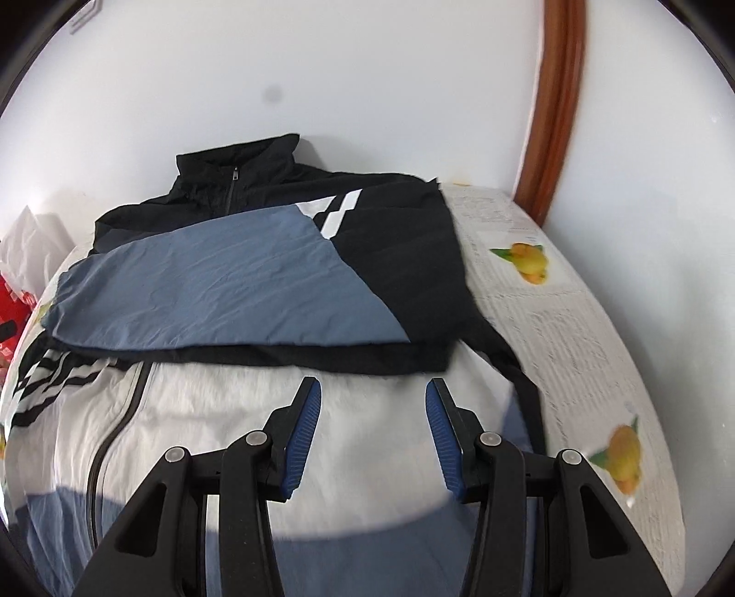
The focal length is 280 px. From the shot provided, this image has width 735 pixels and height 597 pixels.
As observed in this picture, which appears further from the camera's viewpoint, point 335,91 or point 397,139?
point 397,139

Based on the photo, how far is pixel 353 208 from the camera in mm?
319

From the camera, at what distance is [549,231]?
43.1 centimetres

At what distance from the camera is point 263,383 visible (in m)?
0.177

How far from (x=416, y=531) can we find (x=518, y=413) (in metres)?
0.093

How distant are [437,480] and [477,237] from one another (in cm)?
28.5

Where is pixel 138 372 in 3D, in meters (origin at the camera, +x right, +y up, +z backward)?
(-0.196, -0.052, -0.172)

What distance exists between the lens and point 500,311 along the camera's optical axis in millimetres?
243

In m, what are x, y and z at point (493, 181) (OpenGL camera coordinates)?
(0.223, 0.237, -0.444)

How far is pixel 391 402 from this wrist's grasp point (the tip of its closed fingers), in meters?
0.040

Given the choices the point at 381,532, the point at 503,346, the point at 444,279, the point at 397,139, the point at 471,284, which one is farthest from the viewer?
the point at 397,139

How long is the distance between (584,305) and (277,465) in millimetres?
330

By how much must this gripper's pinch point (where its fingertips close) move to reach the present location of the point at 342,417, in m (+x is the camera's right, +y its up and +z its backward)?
(-0.018, -0.024, -0.023)

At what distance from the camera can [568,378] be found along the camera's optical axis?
0.194 m

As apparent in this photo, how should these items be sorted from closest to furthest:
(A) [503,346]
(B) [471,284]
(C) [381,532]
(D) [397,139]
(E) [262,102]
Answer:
(C) [381,532] < (A) [503,346] < (B) [471,284] < (E) [262,102] < (D) [397,139]

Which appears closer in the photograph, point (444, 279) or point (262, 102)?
point (444, 279)

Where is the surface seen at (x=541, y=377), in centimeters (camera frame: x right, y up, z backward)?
(13.9, -5.5, -19.6)

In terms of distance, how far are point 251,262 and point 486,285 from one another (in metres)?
0.228

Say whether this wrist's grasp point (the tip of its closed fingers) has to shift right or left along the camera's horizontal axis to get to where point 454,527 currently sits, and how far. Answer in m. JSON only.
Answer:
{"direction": "right", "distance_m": 0.040}

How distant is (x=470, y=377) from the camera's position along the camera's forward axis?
180 mm

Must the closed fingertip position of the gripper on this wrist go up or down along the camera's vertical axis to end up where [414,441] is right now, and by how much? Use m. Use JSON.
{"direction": "down", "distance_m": 0.032}

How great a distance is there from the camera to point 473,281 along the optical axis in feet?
0.877

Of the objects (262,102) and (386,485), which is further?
(262,102)

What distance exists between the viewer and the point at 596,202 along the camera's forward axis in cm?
29.7

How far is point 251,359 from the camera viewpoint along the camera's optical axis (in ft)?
0.622

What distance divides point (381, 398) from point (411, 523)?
79 millimetres

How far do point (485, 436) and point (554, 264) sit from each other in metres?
0.313
